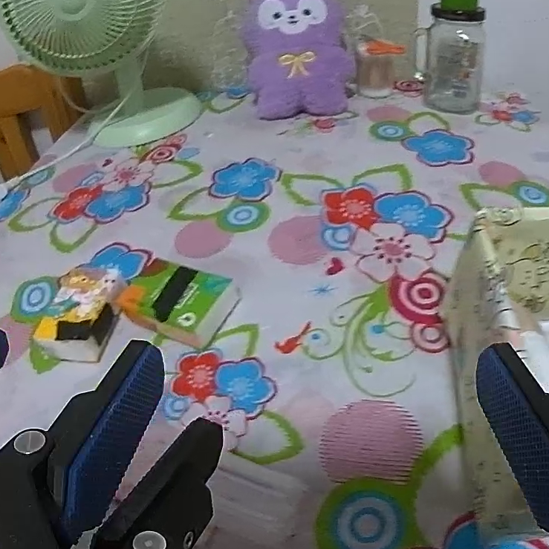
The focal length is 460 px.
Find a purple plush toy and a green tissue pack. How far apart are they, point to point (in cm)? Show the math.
Purple plush toy: pixel (296, 51), depth: about 56.1 cm
Green tissue pack: pixel (181, 297), depth: about 30.7 cm
Gap in the image plane: about 28.3 cm
Depth gap = 56.1 - 30.7 = 25.4 cm
Total distance = sqrt(gap in the image plane^2 + depth gap^2) = sqrt(28.3^2 + 25.4^2) = 38.0 cm
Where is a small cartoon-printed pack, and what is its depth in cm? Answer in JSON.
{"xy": [76, 303], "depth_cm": 30.4}
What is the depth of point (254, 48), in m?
0.584
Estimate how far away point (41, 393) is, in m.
0.266
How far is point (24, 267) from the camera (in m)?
0.375
